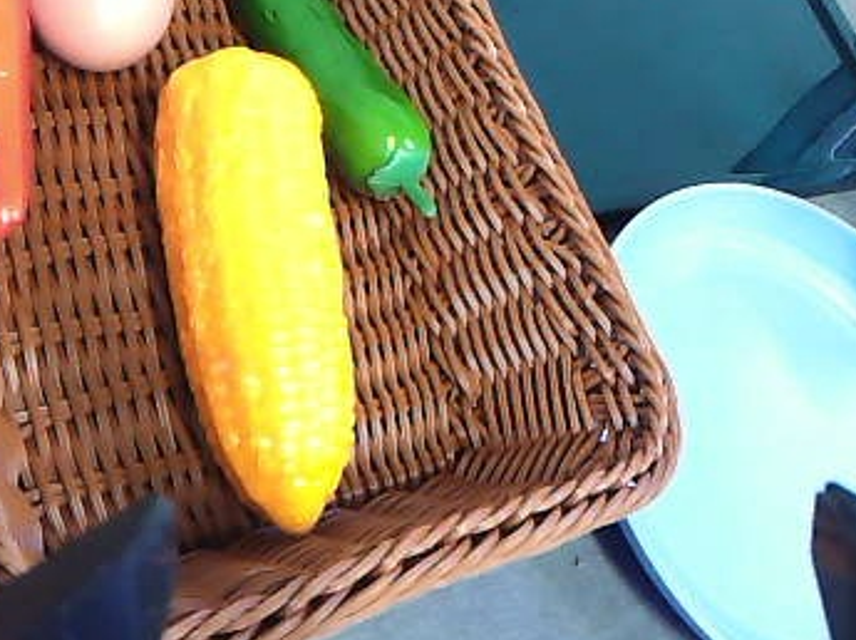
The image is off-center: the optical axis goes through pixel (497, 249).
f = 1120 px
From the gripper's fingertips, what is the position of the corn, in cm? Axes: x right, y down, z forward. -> (-7.1, -5.7, 18.2)
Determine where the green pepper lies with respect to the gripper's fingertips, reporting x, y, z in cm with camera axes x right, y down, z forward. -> (-3.9, -6.5, 22.4)
